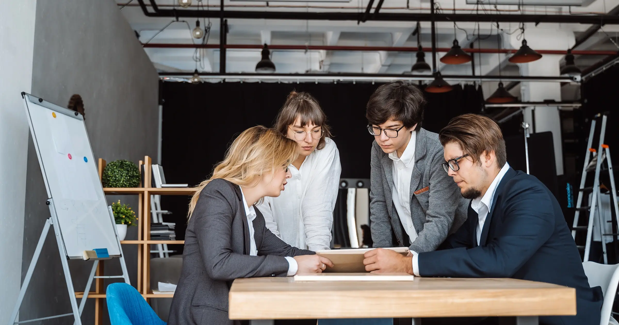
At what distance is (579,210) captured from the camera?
6.11 meters

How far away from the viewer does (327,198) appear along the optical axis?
7.88 ft

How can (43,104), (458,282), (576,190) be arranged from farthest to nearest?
(576,190) > (43,104) > (458,282)

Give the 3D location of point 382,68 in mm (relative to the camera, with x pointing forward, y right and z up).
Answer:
(9359, 1350, 1746)

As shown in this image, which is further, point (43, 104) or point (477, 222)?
point (43, 104)

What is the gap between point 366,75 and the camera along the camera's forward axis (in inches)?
303

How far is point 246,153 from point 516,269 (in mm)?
900

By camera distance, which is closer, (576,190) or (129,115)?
(129,115)

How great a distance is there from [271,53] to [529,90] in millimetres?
4670

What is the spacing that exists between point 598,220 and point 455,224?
179 inches

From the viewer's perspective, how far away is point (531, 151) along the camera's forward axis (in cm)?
607

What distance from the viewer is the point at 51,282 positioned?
344 cm

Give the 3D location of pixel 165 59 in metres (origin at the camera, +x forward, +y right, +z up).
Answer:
(8.79, -2.51, 1.80)

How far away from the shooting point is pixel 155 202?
588 centimetres

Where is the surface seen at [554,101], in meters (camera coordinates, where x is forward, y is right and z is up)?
(8.87, 4.29, 1.08)

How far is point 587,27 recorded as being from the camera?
812cm

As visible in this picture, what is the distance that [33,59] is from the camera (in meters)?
3.23

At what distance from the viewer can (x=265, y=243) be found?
1938 millimetres

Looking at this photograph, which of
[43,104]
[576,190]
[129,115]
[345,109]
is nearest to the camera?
[43,104]

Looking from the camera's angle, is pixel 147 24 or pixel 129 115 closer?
pixel 129 115

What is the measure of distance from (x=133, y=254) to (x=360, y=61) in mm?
5289

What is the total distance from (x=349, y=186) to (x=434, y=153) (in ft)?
14.5

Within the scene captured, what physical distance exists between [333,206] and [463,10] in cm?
585
